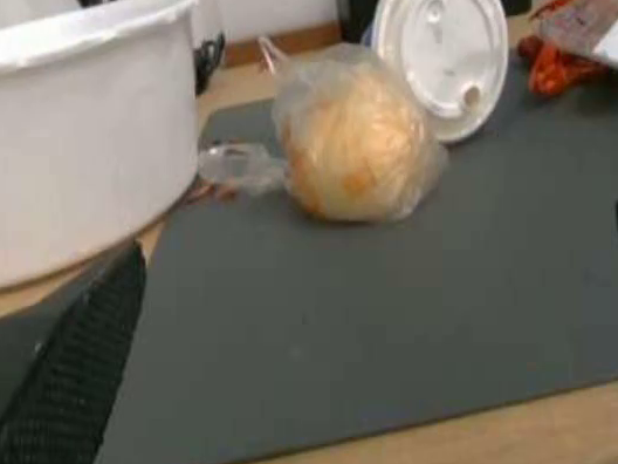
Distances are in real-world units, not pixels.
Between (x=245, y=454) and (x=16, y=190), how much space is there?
18.0cm

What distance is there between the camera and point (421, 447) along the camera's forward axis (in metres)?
0.19

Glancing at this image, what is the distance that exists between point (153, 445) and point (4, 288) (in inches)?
6.71

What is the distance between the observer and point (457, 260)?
0.26m

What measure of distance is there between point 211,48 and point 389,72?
444 mm

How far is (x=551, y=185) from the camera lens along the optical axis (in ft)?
0.98

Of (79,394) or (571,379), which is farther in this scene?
(571,379)

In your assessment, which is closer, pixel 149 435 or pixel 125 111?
pixel 149 435

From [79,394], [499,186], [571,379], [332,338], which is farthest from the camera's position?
[499,186]

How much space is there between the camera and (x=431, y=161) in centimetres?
30.3

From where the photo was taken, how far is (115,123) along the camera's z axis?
31.3cm

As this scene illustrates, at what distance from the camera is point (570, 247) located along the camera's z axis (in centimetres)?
25.0

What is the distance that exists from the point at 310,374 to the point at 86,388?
0.431ft

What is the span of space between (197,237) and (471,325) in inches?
6.72

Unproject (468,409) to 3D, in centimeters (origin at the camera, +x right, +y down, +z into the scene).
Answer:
(5.4, 4.5, 19.1)

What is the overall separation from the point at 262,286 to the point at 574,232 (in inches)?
5.79

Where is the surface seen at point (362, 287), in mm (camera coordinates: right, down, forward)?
(25, 19, 259)

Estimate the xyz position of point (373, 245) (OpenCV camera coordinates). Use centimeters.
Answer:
(3.3, 0.5, 28.6)

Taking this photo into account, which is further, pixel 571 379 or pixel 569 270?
pixel 569 270

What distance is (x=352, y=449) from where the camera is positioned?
7.51 inches

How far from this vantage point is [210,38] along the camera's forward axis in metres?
0.76

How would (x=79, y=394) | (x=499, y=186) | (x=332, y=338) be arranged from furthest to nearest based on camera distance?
(x=499, y=186) → (x=332, y=338) → (x=79, y=394)

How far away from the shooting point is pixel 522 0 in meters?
0.67
